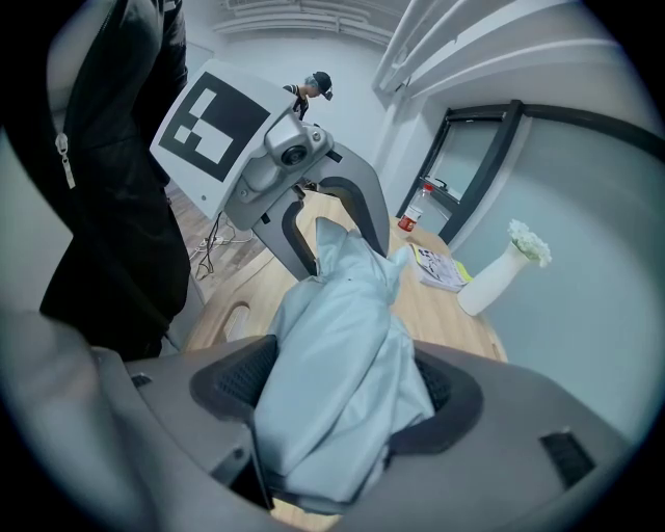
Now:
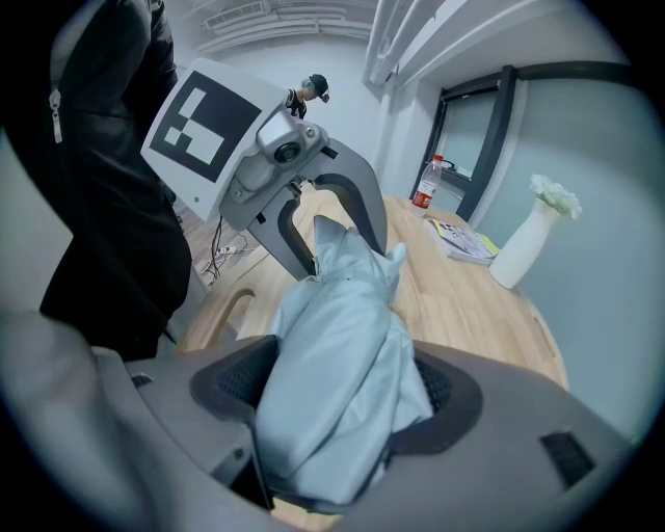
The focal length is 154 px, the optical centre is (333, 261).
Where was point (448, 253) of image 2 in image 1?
[421, 279]
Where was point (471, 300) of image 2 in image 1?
[432, 325]
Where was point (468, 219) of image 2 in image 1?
[448, 242]
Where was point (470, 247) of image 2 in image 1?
[442, 275]
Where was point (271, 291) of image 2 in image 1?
[266, 302]
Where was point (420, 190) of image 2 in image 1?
[407, 214]
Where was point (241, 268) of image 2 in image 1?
[239, 279]
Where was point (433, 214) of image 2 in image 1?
[416, 237]
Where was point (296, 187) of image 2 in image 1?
moved
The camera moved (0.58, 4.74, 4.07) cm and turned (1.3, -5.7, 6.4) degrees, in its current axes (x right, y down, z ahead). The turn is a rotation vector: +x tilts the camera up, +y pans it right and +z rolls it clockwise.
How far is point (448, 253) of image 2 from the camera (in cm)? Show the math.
In image 1: (421, 279)
Lens distortion: too large to triangulate
Estimated depth ≈ 32.1 cm
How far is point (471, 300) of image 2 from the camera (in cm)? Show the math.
In image 1: (432, 325)
Lens distortion: too large to triangulate
Estimated depth ≈ 23.1 cm
